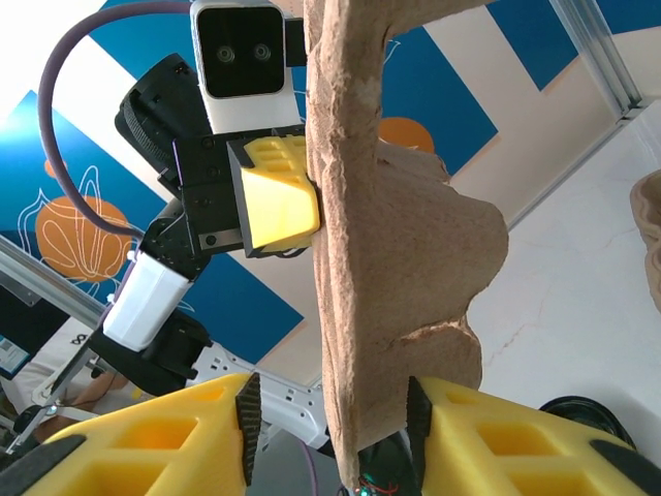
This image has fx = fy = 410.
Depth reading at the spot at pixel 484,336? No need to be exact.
roughly 0.65 m
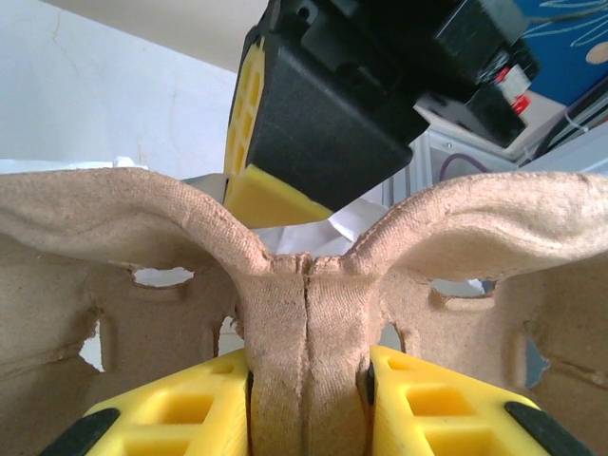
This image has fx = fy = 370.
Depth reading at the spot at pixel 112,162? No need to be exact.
roughly 0.43 m
